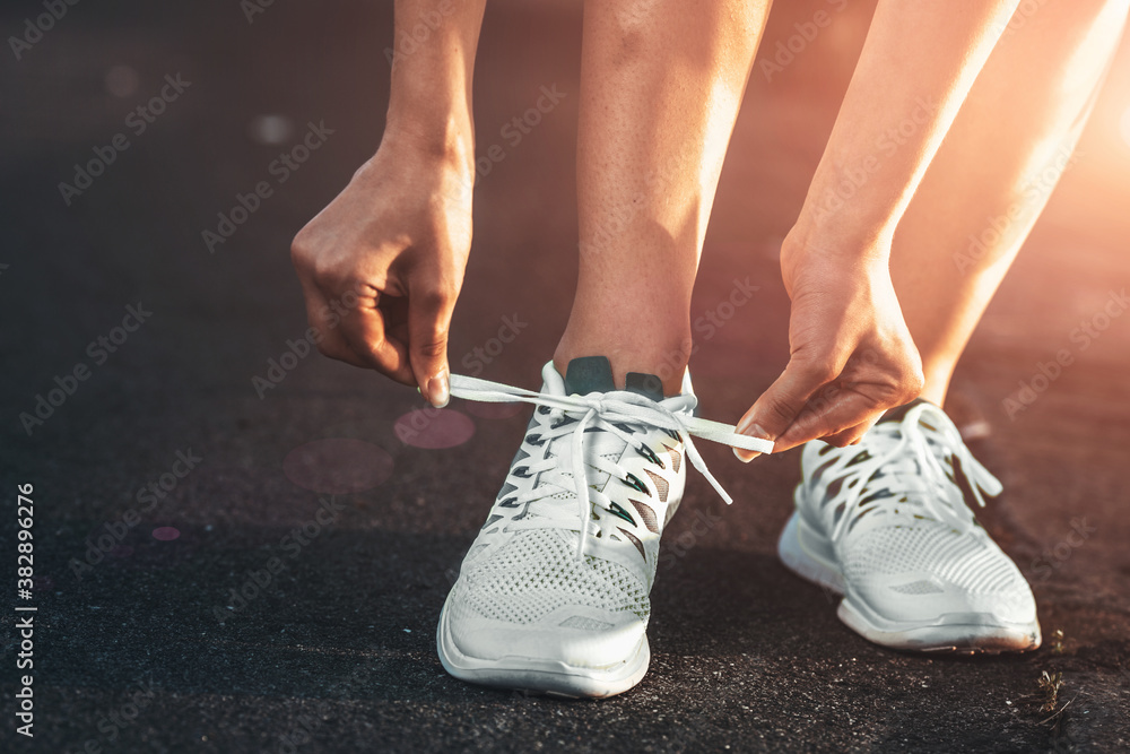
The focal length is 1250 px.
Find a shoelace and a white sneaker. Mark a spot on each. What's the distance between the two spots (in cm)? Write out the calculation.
Shoelace: pixel (607, 419), depth ≈ 62.0 cm
White sneaker: pixel (572, 540), depth ≈ 60.1 cm
Gap in the image plane ≈ 6.0 cm
Depth gap = 62.0 − 60.1 = 1.9 cm
Straight-line distance = √(gap in the image plane² + depth gap²) = √(6.0² + 1.9²) = 6.3 cm
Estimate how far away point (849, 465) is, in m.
0.726
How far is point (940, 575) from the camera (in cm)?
64.8
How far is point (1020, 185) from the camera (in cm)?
70.9
